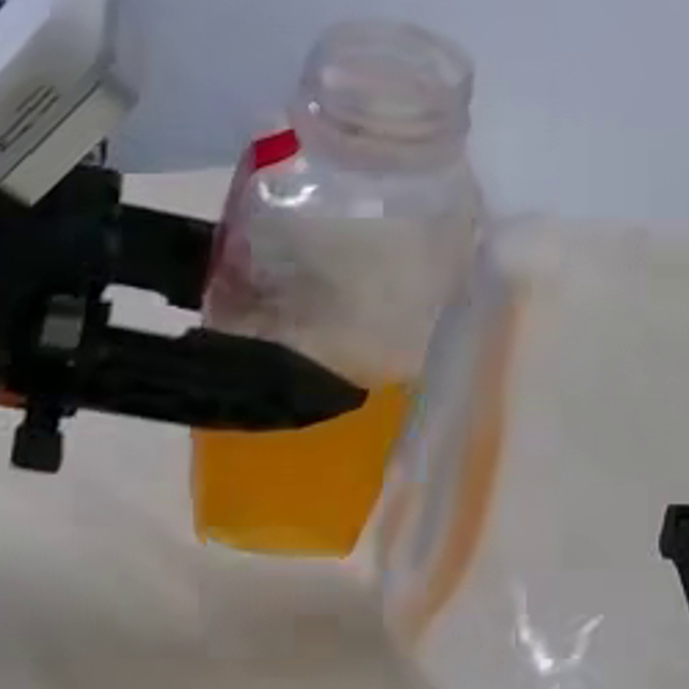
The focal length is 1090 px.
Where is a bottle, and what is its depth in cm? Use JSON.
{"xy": [356, 202], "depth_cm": 24.8}
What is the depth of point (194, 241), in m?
0.285
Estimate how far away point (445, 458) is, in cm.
18.2
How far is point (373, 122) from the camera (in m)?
0.242
